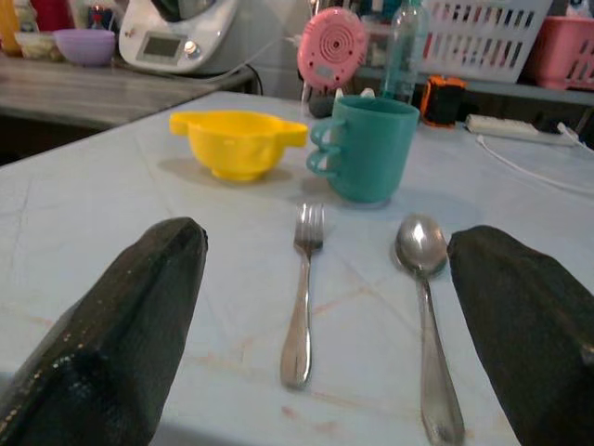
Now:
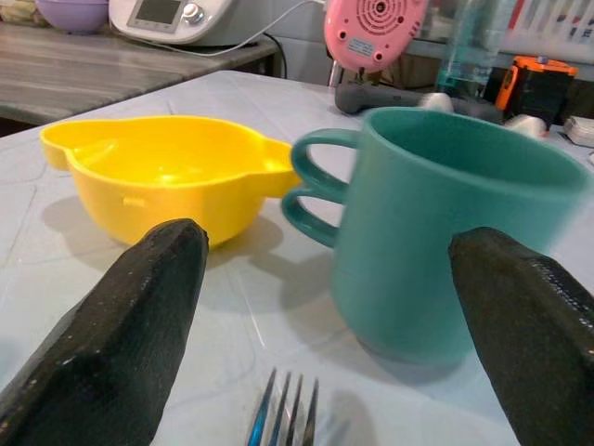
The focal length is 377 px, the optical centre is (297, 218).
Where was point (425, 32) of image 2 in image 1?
[368, 60]
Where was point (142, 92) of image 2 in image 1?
[168, 107]
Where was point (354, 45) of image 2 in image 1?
[319, 70]
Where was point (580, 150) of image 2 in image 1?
[474, 136]
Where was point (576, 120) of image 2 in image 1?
[471, 116]
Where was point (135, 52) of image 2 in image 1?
[146, 80]
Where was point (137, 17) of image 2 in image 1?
[145, 52]
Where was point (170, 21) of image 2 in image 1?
[173, 55]
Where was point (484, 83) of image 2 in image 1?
[410, 94]
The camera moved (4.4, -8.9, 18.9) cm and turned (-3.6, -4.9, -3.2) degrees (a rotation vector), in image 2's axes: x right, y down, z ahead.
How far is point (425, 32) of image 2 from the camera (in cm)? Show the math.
In image 1: (368, 60)
Lens distortion: small
Without the rotation = (368, 60) rotated by (3.6, 4.9, 3.2) degrees = (415, 33)
Disparity in x = 415 - 425 = -10 px
Pixels from centre = 415 - 297 = 118 px
Depth = (focal length * move right - pixels from centre * move ahead) / disparity = (377 * 4.4 - 118 * 18.9) / (-10) = (1658.8 - 2230.2) / (-10) = -571.4 / (-10) = 57.1 cm
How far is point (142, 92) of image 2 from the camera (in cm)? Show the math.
In image 1: (168, 107)
Lens distortion: small
Without the rotation = (168, 107) rotated by (3.6, 4.9, 3.2) degrees = (208, 78)
Disparity in x = 208 - 142 = 66 px
Pixels from centre = 208 - 297 = -89 px
Depth = (focal length * move right - pixels from centre * move ahead) / disparity = (377 * 4.4 - (-89) * 18.9) / 66 = (1658.8 - (-1682.1)) / 66 = 3340.9 / 66 = 50.6 cm
